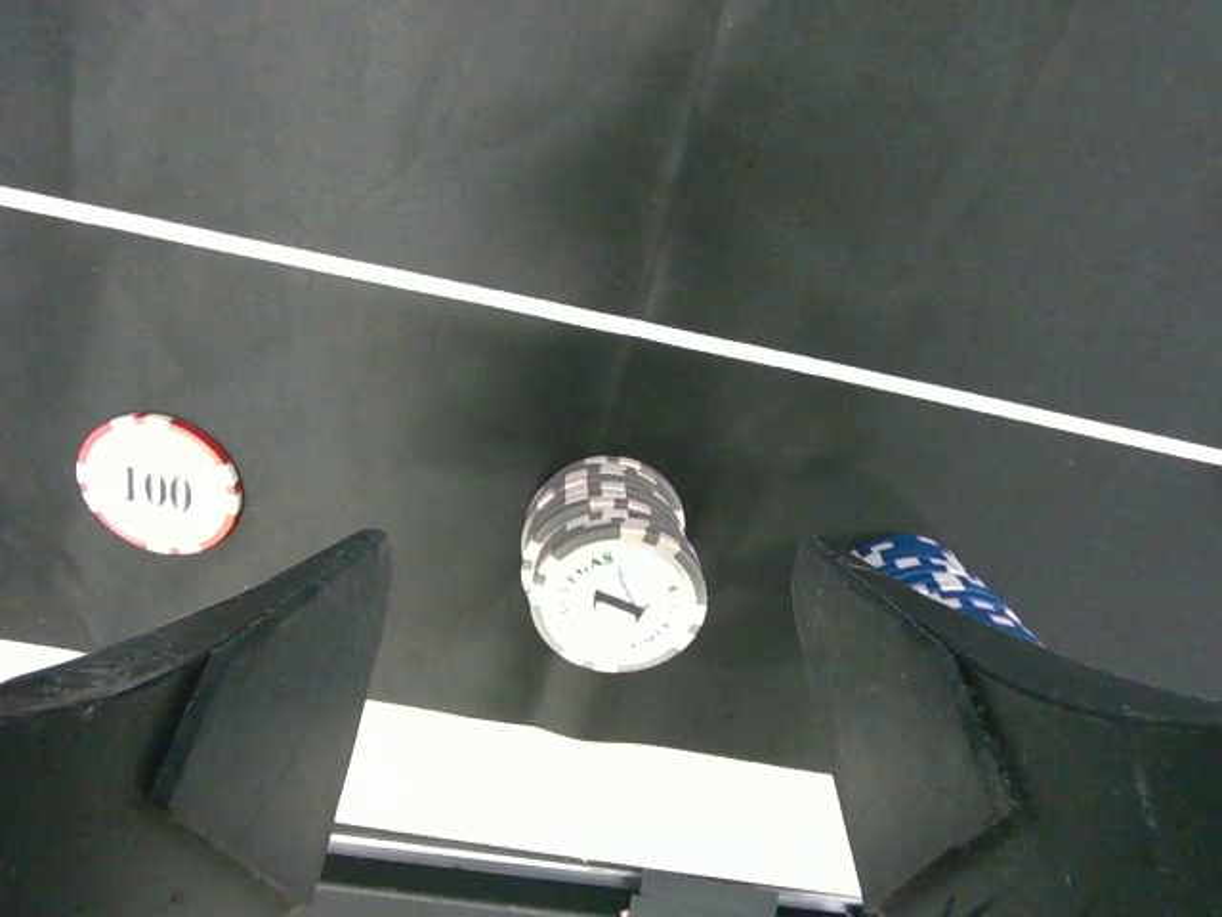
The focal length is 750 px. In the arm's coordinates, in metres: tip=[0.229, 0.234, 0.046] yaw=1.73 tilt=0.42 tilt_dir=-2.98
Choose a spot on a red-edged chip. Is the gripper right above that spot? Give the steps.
Red-edged chip: at (159, 482)
Spot straight below the gripper: (593, 496)
Gap right in the image ≈ -0.111 m
Gap up in the image ≈ -0.006 m
Image right, in the arm's axes = (cos(yaw), sin(yaw)) = (cos(1.73), sin(1.73)) = (-0.159, 0.987)
Image up, in the arm's axes = (-sin(yaw), cos(yaw)) = (-0.987, -0.159)
Move = gap right × image right + gap up × image up = -0.111 × (-0.159, 0.987) + (-0.006) × (-0.987, -0.159) = (0.024, -0.109) m
Goal = tip + move = (0.229, 0.234) + (0.024, -0.109) = (0.253, 0.125) m
Length of the move = √(0.024² + (-0.109)²) = 0.112 m
Lined up (within 0.02 m)? 0.112 ≥ 0.02, so no
